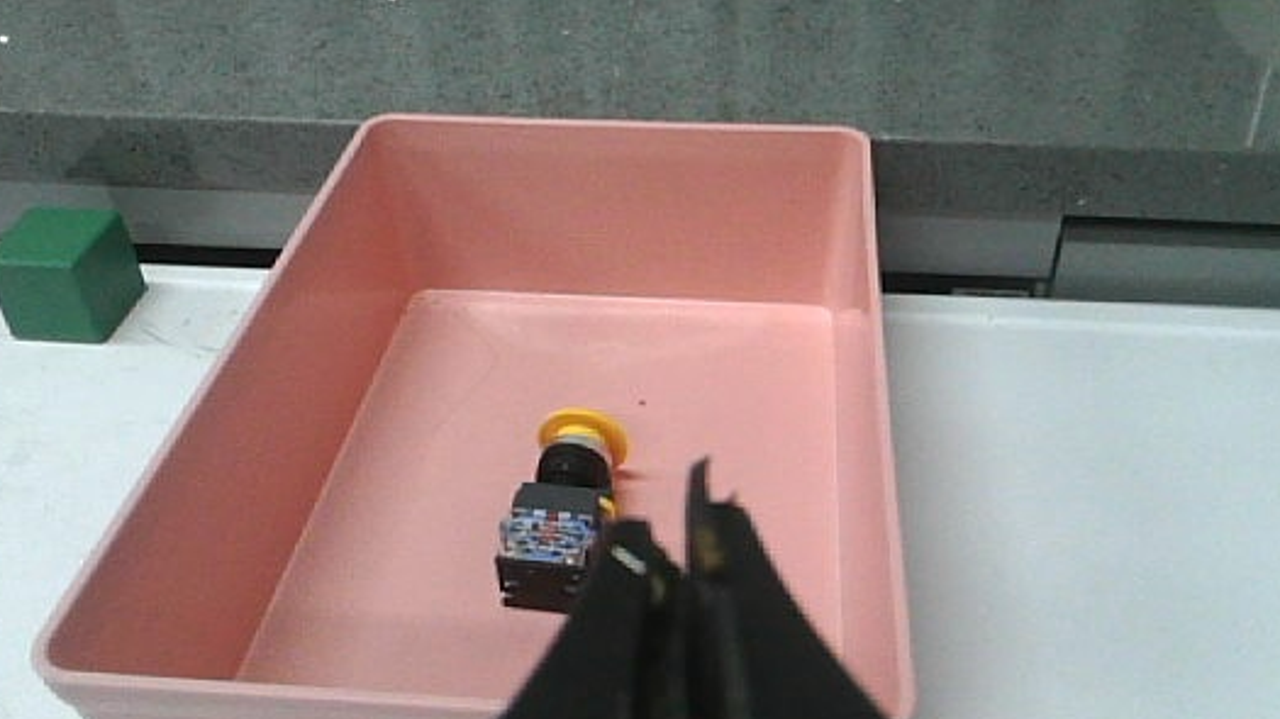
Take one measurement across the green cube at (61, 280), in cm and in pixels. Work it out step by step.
Actual span ≈ 6.6 cm
Edges: (58, 340), (65, 209)
Span in the image = √((65 - 58)² + (340 - 209)²) = 131 px
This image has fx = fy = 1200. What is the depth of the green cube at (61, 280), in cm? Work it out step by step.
Depth = focal length · actual span / span in the image = 1200 · 6.6 / 131 = 60.5 cm
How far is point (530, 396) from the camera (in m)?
0.556
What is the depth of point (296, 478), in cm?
48.5
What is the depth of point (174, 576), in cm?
39.3
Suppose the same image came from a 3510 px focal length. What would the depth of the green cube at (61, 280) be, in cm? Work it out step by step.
Depth = focal length · actual span / span in the image = 3510 · 6.6 / 131 = 176.8 cm
